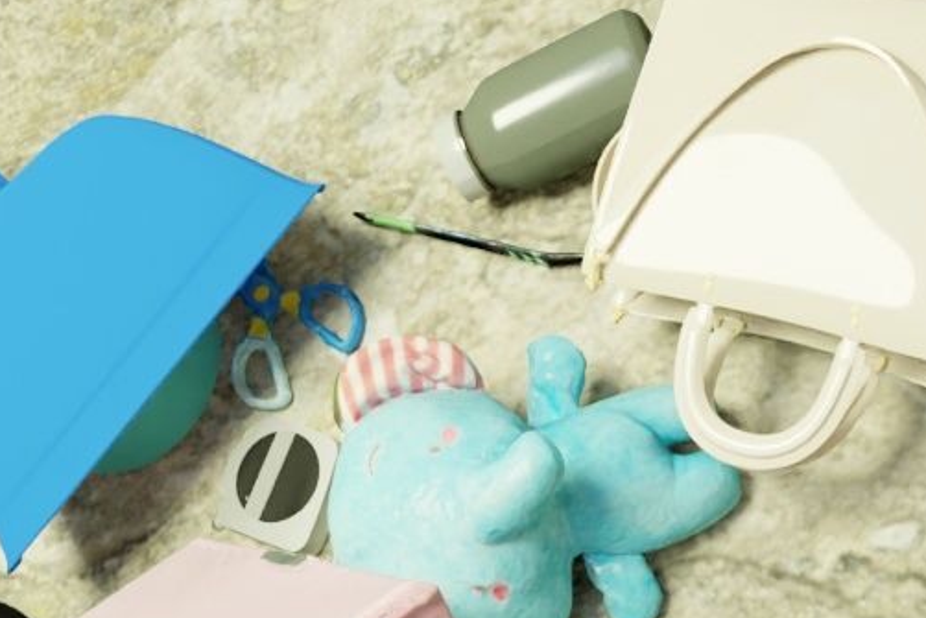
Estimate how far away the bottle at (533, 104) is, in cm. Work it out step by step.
Edge pixels: (441, 152), (649, 43)
True span ≈ 11.2 cm
Apparent span = √((649 - 441)² + (152 - 43)²) = 235 px
Focal length ≈ 1690 px
Distance from the camera = focal length × true span / apparent span = 1690 × 11.2 / 235 = 80.5 cm
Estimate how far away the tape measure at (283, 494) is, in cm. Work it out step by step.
Edge pixels: (285, 418), (263, 544)
True span ≈ 6.4 cm
Apparent span = √((285 - 263)² + (544 - 418)²) = 128 px
Distance from the camera = focal length × true span / apparent span = 1690 × 6.4 / 128 = 84.5 cm
